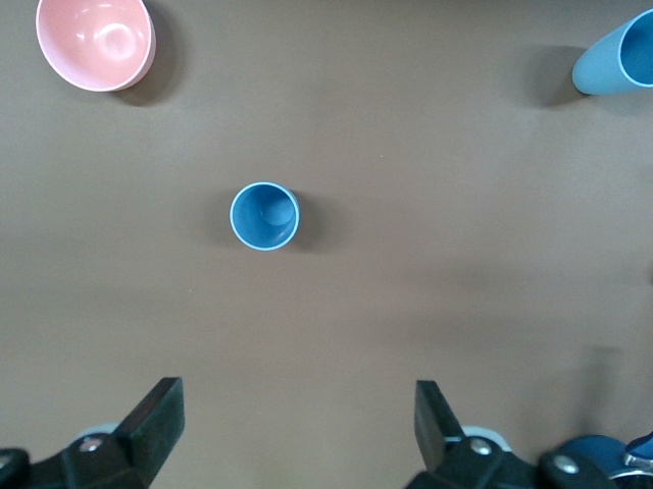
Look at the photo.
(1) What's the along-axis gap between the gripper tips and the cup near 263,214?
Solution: 401 mm
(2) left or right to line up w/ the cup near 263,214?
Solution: Left
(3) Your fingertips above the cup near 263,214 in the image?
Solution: No
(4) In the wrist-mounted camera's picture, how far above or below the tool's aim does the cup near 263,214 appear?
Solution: 58 mm up
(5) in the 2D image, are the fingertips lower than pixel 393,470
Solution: No
